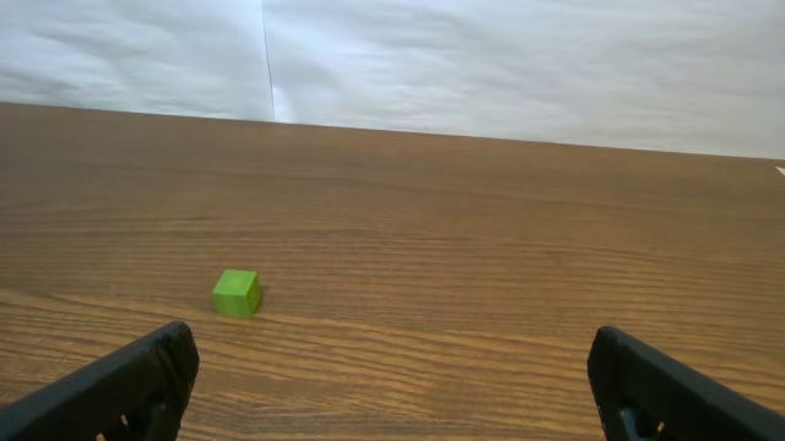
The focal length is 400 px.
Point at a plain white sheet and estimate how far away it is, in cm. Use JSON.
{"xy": [135, 55], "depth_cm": 60.7}
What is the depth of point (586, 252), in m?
0.414
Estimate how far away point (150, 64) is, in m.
0.613
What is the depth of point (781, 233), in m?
0.458
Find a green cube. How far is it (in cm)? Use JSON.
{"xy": [238, 289], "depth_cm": 31.3}
